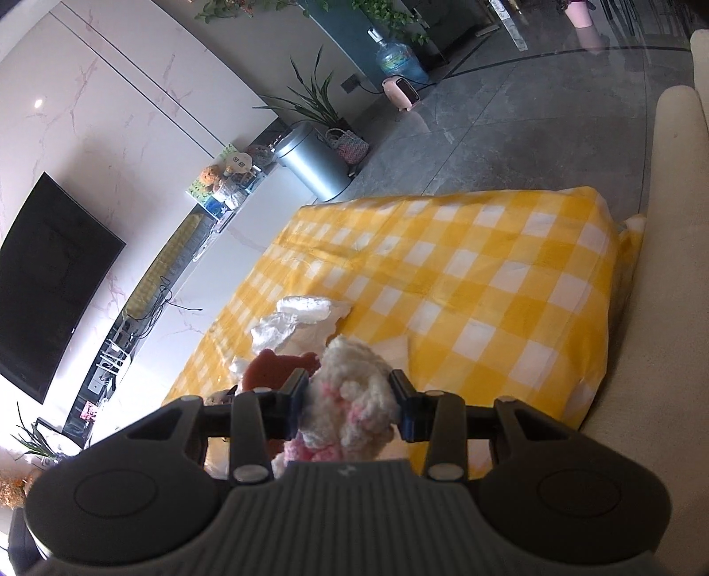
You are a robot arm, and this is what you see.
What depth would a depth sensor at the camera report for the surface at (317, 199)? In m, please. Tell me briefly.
The depth is 1.80 metres.
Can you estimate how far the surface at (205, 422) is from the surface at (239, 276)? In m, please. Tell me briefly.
1.71 metres
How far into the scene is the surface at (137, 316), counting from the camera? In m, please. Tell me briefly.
The camera is 1.67 metres from the surface at (137, 316).
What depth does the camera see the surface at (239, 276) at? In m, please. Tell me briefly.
Approximately 1.71 metres.
